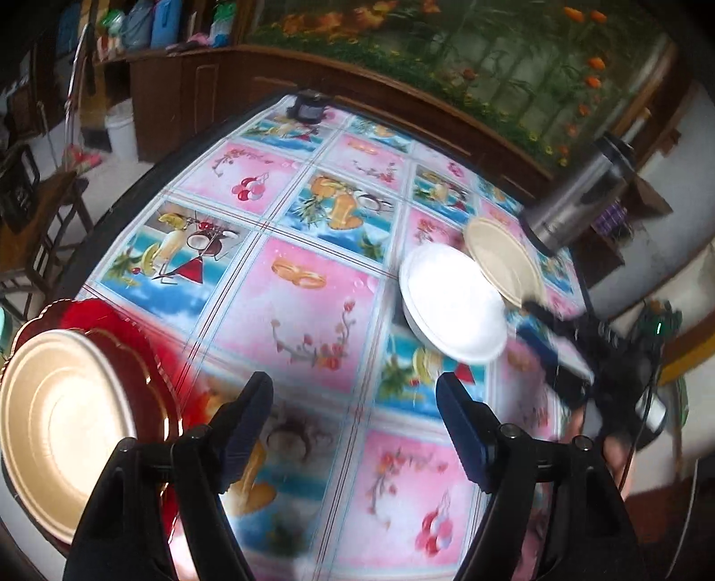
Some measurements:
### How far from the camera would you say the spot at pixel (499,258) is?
0.365 m.

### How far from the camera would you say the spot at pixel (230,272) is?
0.231 m.

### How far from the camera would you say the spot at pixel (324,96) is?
0.375 m.

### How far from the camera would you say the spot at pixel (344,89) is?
0.897 m.

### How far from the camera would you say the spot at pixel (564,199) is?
0.376 m.

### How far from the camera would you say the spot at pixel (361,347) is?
0.238 m.

